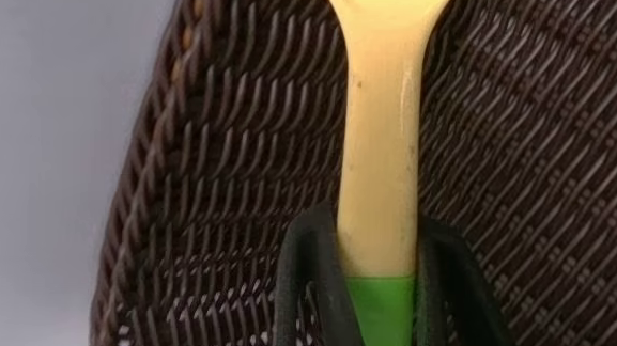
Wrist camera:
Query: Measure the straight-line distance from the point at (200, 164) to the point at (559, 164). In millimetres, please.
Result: distance from the point at (200, 164) to the point at (559, 164) is roughly 115 millimetres
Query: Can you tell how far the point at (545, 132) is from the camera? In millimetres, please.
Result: The estimated depth of the point at (545, 132) from the camera is 227 millimetres.
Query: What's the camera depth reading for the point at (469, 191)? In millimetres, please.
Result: The distance between the lens and the point at (469, 191) is 248 millimetres.
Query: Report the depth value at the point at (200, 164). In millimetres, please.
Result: The depth at the point at (200, 164) is 213 millimetres.
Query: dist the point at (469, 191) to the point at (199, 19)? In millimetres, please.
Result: Going straight from the point at (469, 191) to the point at (199, 19) covers 114 millimetres.
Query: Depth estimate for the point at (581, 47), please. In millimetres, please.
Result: Seen from the camera, the point at (581, 47) lies at a depth of 217 millimetres.
